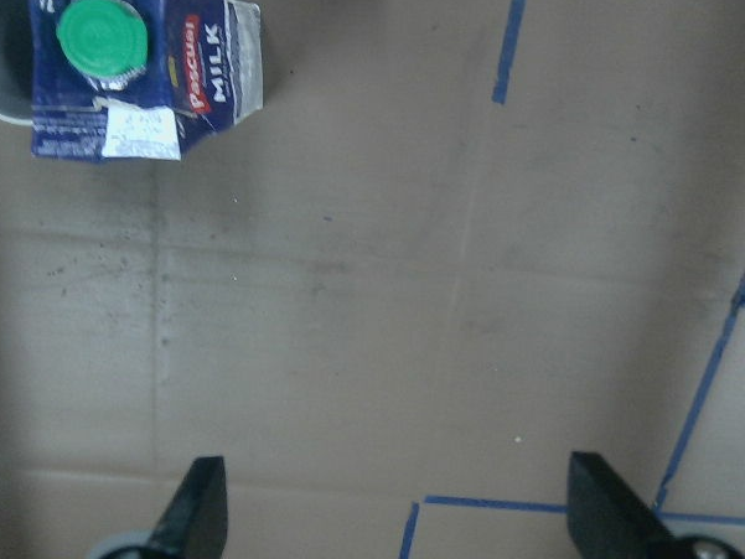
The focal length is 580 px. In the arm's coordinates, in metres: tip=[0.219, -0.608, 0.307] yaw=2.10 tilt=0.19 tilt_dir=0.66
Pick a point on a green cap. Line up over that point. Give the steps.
Green cap: at (102, 32)
Spot straight below the gripper: (358, 228)
Error right in the picture ≈ -0.104 m
Error up in the picture ≈ 0.126 m
Picture right, in the arm's axes = (cos(yaw), sin(yaw)) = (cos(2.10), sin(2.10)) = (-0.505, 0.863)
Picture up, in the arm's axes = (-sin(yaw), cos(yaw)) = (-0.863, -0.505)
Move = error right * picture right + error up * picture up = -0.104 * (-0.505, 0.863) + 0.126 * (-0.863, -0.505) = (-0.056, -0.153) m
Target = tip + move = (0.219, -0.608) + (-0.056, -0.153) = (0.163, -0.761) m
Length of the move = sqrt((-0.056)^2 + (-0.153)^2) = 0.163 m
Lined up to begin with (within 0.02 m)? 0.163 >= 0.02, so no
